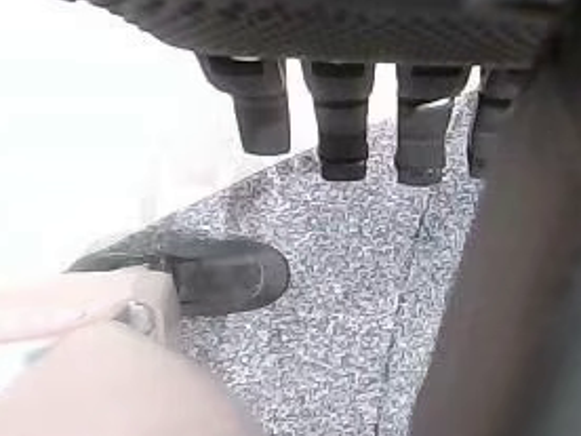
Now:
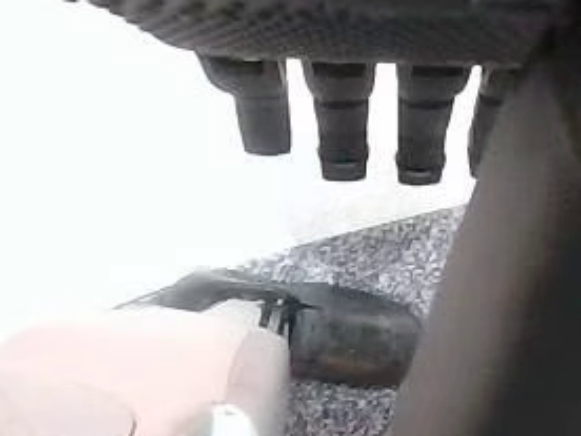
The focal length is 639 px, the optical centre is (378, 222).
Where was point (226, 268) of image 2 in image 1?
[110, 247]
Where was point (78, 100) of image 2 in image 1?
out of view
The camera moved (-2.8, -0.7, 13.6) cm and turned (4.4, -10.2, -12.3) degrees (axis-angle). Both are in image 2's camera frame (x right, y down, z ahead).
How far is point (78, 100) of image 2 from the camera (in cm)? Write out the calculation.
In image 1: out of view, so can't triangulate
Depth by eye ≈ 48.3 cm
